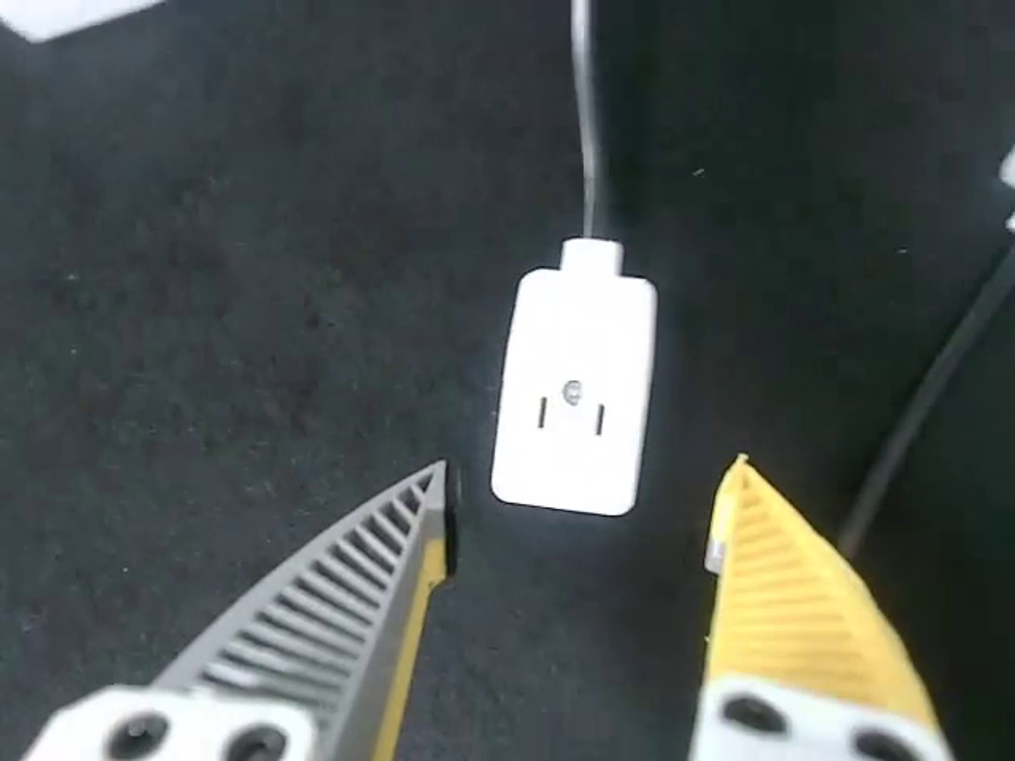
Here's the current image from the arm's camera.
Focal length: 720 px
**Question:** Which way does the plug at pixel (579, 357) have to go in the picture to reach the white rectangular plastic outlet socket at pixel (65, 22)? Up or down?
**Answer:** up

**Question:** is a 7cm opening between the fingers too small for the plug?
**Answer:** no

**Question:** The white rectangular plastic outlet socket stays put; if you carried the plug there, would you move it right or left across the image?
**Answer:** left

